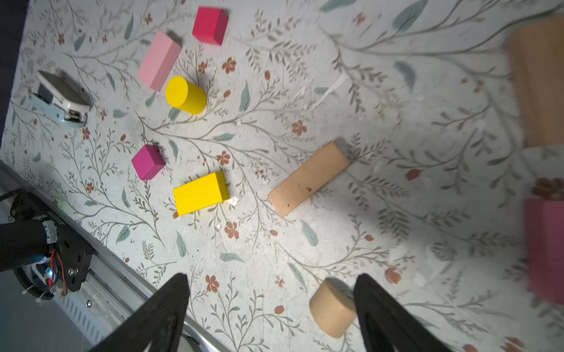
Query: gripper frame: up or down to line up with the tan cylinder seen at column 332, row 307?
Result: Down
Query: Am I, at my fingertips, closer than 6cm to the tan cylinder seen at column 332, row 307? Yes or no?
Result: No
